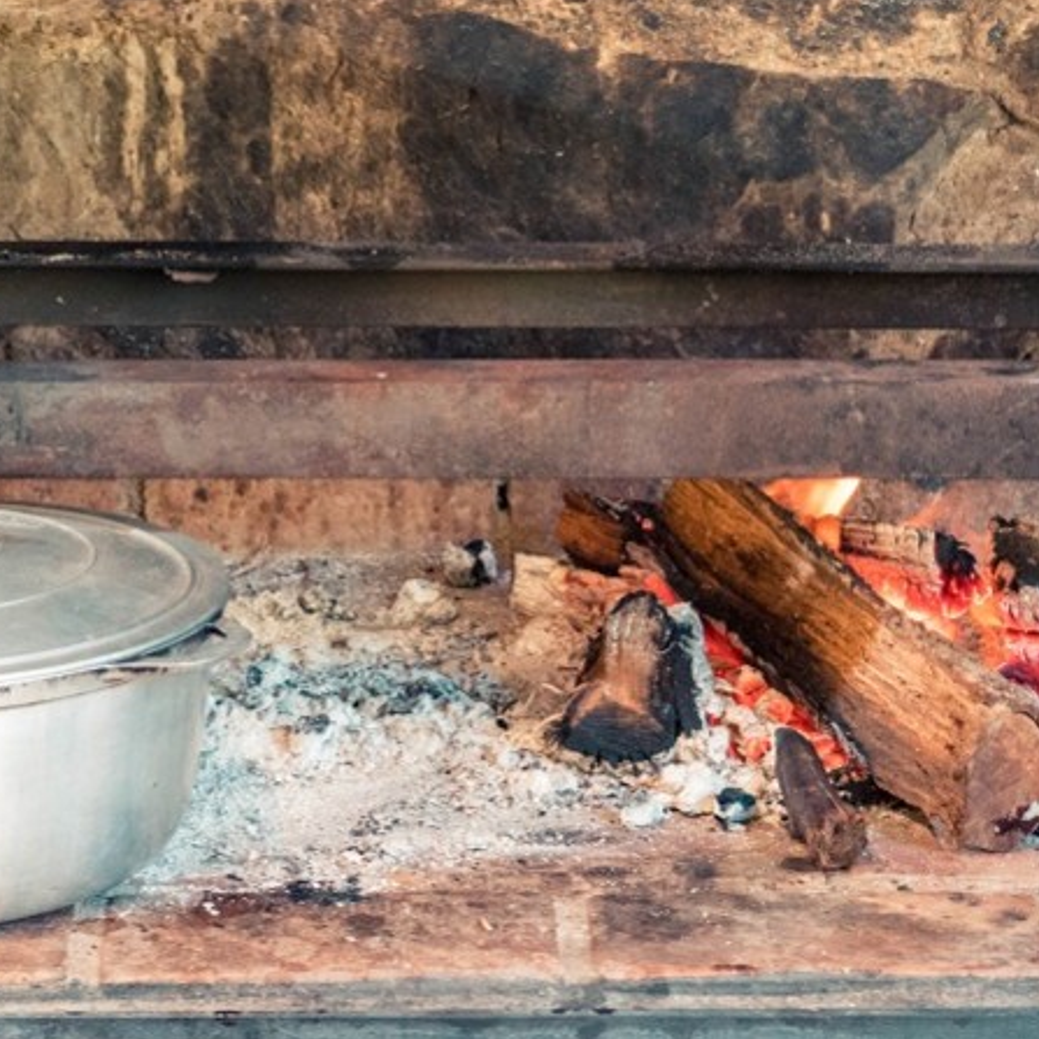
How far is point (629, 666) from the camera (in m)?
3.217
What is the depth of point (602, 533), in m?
3.658
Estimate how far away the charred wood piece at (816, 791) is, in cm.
298.2
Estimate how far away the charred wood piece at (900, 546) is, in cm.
363.5
